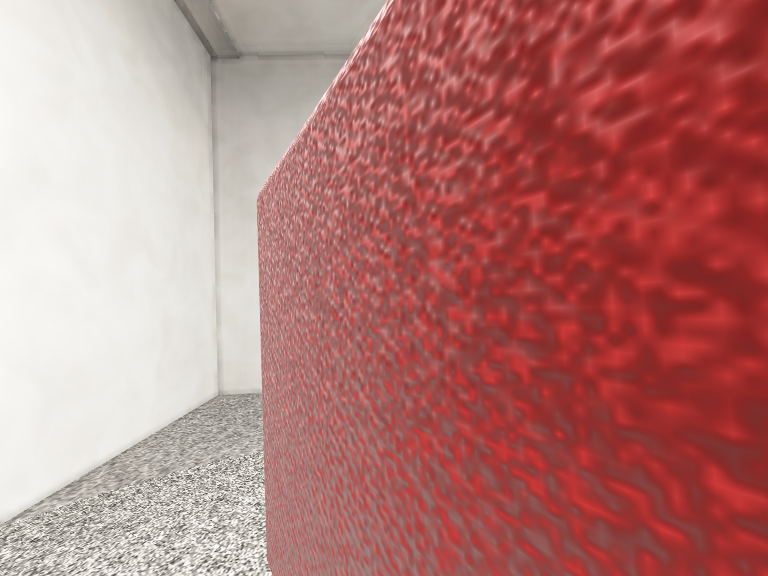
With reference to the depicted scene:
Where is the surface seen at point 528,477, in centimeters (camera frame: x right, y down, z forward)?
(3.6, 4.7, 8.1)

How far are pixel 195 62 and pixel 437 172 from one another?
12.414 feet

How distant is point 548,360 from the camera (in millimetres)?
76

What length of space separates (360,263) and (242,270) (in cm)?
322.2

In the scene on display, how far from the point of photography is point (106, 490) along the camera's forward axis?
57.55 inches

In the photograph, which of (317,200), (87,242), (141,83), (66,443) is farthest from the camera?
(141,83)

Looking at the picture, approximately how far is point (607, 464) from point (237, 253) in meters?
3.368

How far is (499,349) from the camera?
88 millimetres

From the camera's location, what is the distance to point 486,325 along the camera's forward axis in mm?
92

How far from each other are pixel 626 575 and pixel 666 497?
2.0 centimetres

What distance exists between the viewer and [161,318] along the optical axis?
2261 mm

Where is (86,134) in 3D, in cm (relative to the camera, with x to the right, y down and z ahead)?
(-156.3, -80.7, 171.6)

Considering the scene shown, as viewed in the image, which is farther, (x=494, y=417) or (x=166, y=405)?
(x=166, y=405)

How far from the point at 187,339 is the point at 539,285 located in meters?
2.976

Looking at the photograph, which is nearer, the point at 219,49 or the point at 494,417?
the point at 494,417

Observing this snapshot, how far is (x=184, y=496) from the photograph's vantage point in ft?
4.547

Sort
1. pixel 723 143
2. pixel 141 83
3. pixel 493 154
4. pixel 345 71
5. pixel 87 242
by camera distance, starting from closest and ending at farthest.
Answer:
pixel 723 143, pixel 493 154, pixel 345 71, pixel 87 242, pixel 141 83

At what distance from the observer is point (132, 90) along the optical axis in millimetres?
2075

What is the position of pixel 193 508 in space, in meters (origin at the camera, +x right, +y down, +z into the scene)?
(-0.757, 0.877, 1.298)

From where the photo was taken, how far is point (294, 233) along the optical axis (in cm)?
24.0

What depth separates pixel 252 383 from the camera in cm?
304.1

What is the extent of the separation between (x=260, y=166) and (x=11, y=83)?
1.844m

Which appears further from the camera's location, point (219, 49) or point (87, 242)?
point (219, 49)
